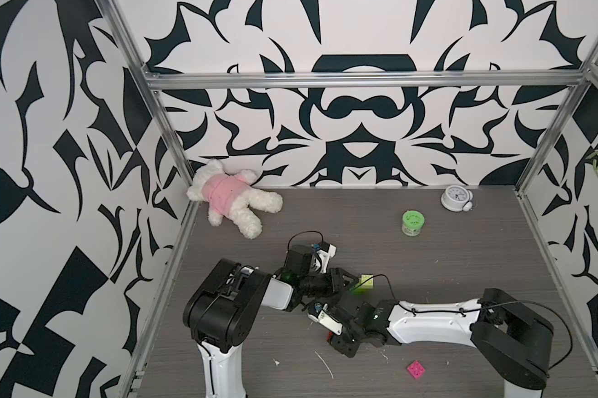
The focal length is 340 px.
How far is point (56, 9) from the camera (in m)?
0.673
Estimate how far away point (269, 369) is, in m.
0.854
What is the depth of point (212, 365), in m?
0.567
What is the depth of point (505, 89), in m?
0.999
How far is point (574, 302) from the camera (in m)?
1.010
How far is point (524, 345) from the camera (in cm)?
49.4
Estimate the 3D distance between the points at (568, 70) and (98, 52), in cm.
118.6
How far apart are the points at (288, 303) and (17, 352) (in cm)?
46.6
